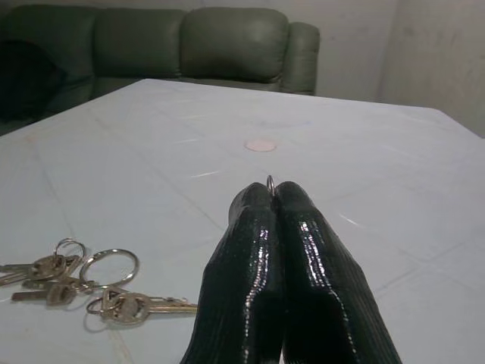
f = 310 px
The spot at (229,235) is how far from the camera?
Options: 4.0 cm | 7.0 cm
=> 7.0 cm
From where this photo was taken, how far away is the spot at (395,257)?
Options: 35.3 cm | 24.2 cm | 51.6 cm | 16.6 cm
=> 24.2 cm
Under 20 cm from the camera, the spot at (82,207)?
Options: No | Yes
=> No
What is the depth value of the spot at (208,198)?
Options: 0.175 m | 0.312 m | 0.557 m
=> 0.312 m
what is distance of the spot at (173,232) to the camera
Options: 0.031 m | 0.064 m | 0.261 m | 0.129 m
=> 0.261 m
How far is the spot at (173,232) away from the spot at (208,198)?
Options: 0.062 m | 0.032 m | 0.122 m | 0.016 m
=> 0.062 m
